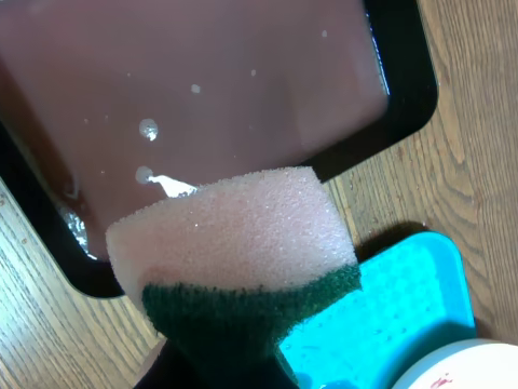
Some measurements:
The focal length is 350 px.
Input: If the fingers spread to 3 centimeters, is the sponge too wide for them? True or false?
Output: True
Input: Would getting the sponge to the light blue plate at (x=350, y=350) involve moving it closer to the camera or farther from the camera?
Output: Farther
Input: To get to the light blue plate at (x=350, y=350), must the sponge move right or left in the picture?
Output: Right
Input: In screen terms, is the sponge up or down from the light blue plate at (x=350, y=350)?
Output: Up
